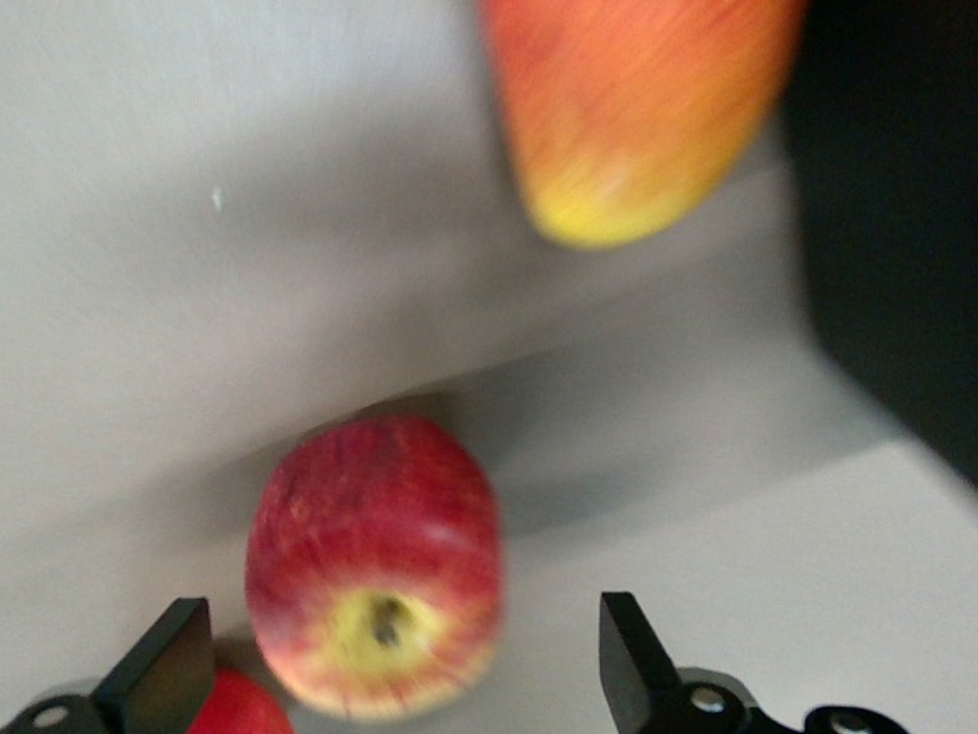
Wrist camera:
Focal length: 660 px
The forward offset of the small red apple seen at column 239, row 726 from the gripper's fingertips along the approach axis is 0.04 m.
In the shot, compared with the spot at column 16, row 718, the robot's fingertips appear higher.
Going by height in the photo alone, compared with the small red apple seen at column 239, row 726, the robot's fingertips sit higher.
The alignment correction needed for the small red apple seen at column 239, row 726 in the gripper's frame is 0.06 m left and 0.06 m down.
